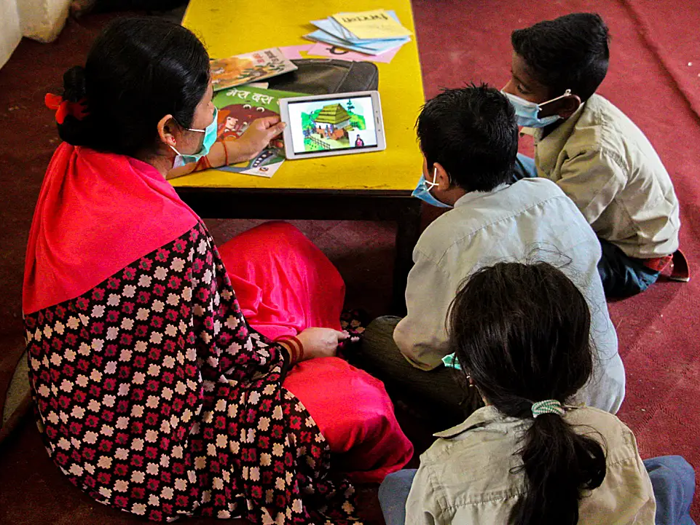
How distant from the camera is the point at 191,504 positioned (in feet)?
4.82

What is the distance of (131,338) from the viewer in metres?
1.34

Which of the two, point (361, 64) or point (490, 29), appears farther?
point (490, 29)

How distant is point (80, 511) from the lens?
1570 mm

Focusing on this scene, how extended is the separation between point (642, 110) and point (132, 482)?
234 cm

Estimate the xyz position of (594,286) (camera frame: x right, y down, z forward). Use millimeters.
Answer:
(480, 47, 1430)

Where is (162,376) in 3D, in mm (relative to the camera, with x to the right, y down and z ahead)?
(-357, 218, 1382)

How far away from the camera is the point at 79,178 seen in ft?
4.43

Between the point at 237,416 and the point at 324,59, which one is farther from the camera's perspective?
the point at 324,59

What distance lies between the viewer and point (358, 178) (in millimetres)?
1714

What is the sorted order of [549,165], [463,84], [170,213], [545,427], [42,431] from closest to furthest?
[545,427]
[170,213]
[42,431]
[549,165]
[463,84]

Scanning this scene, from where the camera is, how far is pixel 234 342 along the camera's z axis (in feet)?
4.88

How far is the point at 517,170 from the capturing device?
2.18 m

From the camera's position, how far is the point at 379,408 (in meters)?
1.52

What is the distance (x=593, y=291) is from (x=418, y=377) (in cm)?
47

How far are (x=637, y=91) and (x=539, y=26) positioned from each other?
130 centimetres

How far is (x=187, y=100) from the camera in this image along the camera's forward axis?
1377mm

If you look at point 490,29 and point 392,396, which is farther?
point 490,29

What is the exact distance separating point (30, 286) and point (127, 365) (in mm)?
231

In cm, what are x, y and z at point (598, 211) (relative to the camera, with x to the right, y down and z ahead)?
(64, -13, 186)

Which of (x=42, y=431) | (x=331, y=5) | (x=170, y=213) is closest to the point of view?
(x=170, y=213)

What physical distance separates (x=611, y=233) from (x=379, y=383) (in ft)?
2.67

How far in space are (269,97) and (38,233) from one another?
80 centimetres
